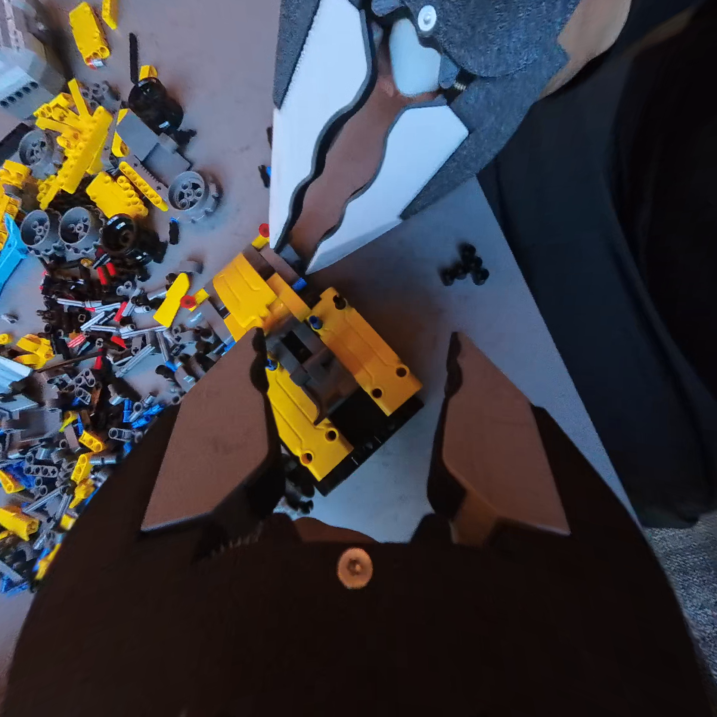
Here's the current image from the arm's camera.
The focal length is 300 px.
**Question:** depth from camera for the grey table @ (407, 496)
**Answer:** I'd say 17.2 cm.

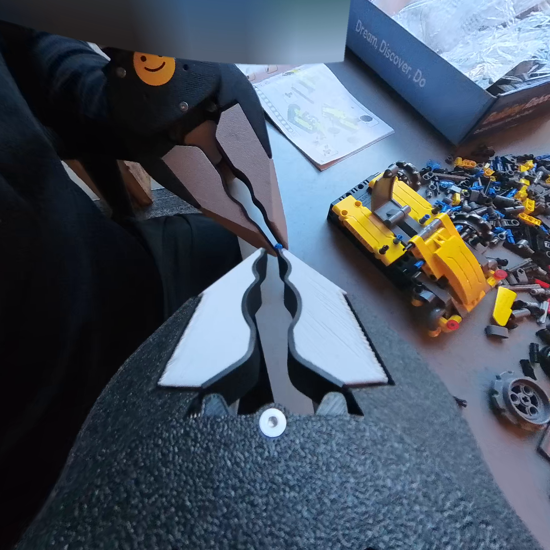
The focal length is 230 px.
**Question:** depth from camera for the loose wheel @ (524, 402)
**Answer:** I'd say 17.1 cm.

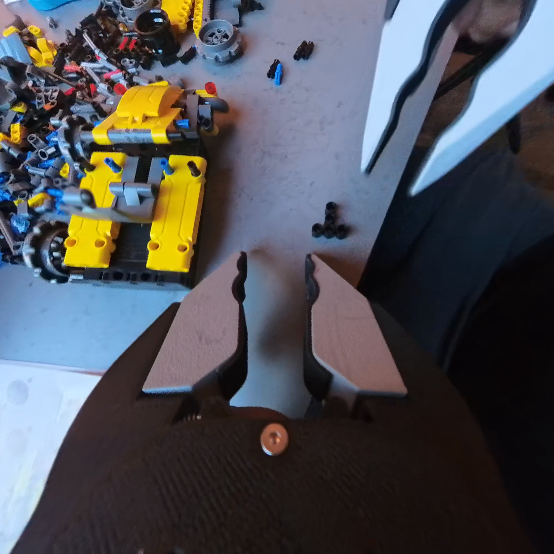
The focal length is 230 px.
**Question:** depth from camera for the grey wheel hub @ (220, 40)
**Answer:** I'd say 19.5 cm.

